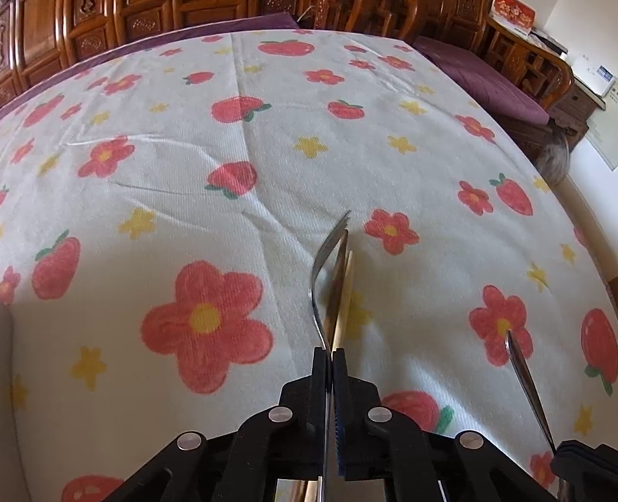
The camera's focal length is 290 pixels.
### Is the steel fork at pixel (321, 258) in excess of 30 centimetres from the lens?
no

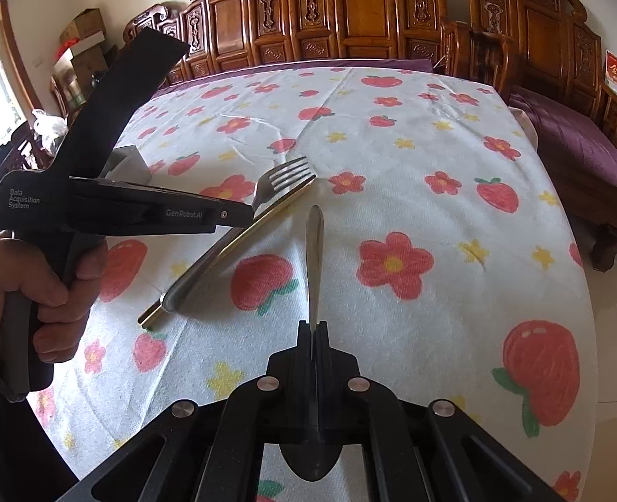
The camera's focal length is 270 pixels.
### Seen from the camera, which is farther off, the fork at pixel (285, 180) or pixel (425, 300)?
the fork at pixel (285, 180)

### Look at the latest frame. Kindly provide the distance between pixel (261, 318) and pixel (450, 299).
approx. 12.9 centimetres

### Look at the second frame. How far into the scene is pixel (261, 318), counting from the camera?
approx. 17.9 centimetres

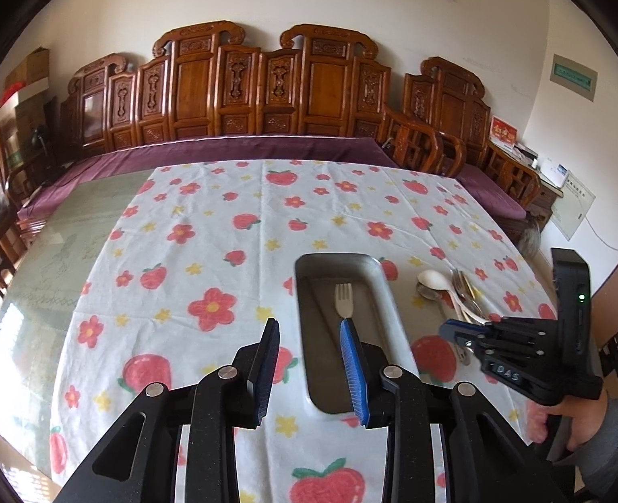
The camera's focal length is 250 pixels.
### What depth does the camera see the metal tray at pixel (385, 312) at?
approx. 31.1 centimetres

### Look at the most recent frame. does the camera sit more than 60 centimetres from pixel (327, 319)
no

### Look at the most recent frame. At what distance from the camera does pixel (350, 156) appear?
approx. 103.6 centimetres

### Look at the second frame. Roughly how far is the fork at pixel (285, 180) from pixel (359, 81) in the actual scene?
approx. 34.2 centimetres

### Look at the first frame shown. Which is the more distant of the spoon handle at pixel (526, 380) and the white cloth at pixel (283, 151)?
the white cloth

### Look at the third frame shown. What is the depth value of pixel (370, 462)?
approx. 19.1 centimetres

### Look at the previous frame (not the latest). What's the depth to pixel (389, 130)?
approx. 30.6 centimetres

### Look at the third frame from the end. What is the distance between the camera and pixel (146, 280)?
approx. 14.9 centimetres

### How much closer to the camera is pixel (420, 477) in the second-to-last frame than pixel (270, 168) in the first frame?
16.2 centimetres

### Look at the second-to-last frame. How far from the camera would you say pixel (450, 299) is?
approx. 16.4 centimetres

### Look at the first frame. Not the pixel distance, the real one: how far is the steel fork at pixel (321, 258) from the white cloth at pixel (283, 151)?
approx. 9.6 centimetres

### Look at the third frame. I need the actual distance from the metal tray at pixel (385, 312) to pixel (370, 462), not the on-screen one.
approx. 19.5 centimetres

